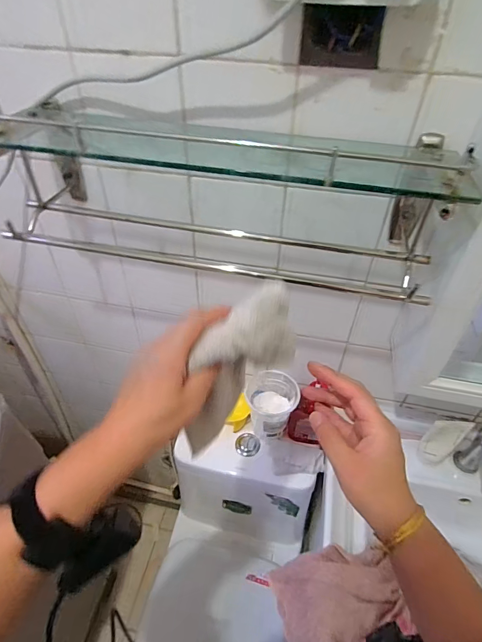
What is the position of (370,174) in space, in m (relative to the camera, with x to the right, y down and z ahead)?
(0.189, -0.214, 0.547)

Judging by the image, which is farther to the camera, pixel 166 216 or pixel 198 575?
pixel 198 575

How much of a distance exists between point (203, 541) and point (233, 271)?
72.6 centimetres

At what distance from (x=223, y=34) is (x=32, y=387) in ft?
3.682

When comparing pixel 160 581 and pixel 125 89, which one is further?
pixel 160 581

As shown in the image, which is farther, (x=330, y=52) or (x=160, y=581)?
(x=160, y=581)

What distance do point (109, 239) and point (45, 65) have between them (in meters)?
0.282

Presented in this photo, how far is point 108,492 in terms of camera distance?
29.3cm

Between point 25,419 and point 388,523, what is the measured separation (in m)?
1.236

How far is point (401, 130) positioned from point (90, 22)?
428 mm

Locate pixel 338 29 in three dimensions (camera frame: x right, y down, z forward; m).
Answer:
(0.115, -0.342, 0.440)

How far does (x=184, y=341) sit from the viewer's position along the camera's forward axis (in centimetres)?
31.2

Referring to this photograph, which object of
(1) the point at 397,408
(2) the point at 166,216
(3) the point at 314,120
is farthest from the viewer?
(1) the point at 397,408

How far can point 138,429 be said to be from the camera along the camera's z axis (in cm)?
29.3

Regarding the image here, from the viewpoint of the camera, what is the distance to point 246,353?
12.03 inches

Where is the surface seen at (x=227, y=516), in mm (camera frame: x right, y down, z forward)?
(-37, 530, 1016)

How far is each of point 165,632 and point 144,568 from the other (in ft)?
1.903

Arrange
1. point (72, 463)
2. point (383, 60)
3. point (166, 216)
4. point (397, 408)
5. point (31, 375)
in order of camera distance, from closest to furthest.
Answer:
1. point (72, 463)
2. point (383, 60)
3. point (166, 216)
4. point (397, 408)
5. point (31, 375)

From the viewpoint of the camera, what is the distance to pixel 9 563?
0.263 m

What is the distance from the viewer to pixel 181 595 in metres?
0.917

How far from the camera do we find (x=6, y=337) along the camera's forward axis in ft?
3.365

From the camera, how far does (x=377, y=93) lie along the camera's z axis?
1.521ft

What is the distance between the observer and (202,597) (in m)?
0.918
